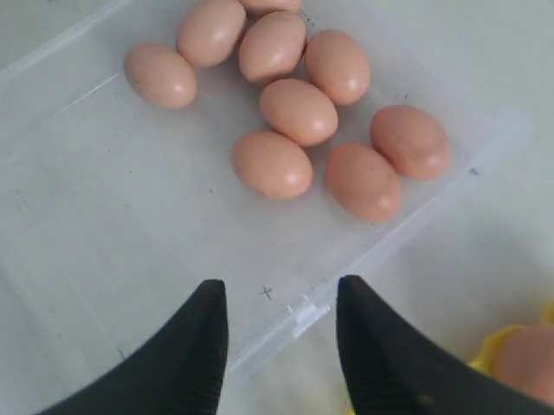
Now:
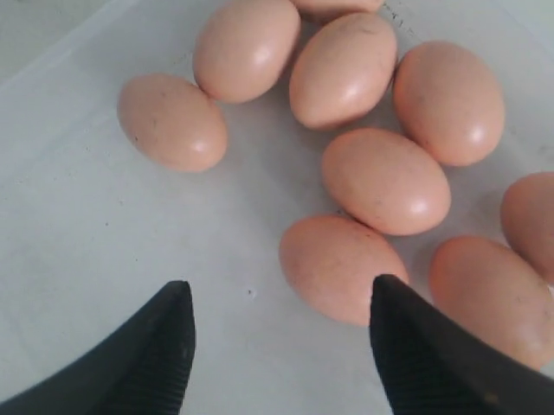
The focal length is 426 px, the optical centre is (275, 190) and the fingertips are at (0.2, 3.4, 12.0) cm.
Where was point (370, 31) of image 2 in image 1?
[289, 20]
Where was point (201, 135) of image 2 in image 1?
[180, 80]
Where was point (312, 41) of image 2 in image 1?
[253, 27]
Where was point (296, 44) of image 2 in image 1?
[243, 29]
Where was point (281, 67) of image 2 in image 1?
[234, 44]
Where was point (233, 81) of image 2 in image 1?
[202, 50]
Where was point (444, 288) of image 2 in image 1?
[334, 173]
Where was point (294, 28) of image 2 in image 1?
[242, 19]
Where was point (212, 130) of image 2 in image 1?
[187, 78]
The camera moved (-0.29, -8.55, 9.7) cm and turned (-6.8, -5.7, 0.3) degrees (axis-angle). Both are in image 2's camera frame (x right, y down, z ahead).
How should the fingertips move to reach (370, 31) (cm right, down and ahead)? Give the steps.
Match in image 1: (289, 20)
Lens distortion: small
With the camera's turn undone = (289, 20) rotated by (6.8, 5.7, -0.3) degrees = (333, -44)
Parallax in y = -44 − 31 = -75 px
Pixels from centre = -44 − 190 = -234 px
Depth = (focal length × move down − pixels from centre × move ahead) / parallax = (426 × (-8.55) − (-234) × 9.7) / (-75) = (-3642.3 − (-2269.8)) / (-75) = -1372.5 / (-75) = 18.3 cm
Right of the camera = (x − centre x) × depth / focal length = (370 − 275) × 18.3 / 426 = 4.1 cm
Down from the camera = (y − centre y) × depth / focal length = (31 − 190) × 18.3 / 426 = -6.8 cm
From the fingertips = (right, down, depth) − fingertips = (4.1, -6.8, 18.3) − (0.2, 3.4, 12.0) = (3.9, -10.2, 6.3) cm
Is that point where the fingertips would close? no
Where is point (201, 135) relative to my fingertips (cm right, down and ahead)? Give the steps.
Match in image 1: (180, 80)
Lens distortion: small
With the camera's turn undone = (180, 80) rotated by (6.8, 5.7, -0.3) degrees = (220, 27)
Parallax in y = 27 − 135 = -108 px
Pixels from centre = 27 − 190 = -163 px
Depth = (focal length × move down − pixels from centre × move ahead) / parallax = (426 × (-8.55) − (-163) × 9.7) / (-108) = (-3642.3 − (-1581.1)) / (-108) = -2061.2 / (-108) = 19.1 cm
Right of the camera = (x − centre x) × depth / focal length = (201 − 275) × 19.1 / 426 = -3.3 cm
Down from the camera = (y − centre y) × depth / focal length = (135 − 190) × 19.1 / 426 = -2.5 cm
From the fingertips = (right, down, depth) − fingertips = (-3.3, -2.5, 19.1) − (0.2, 3.4, 12.0) = (-3.5, -5.9, 7.1) cm
Is that point where the fingertips would close? no
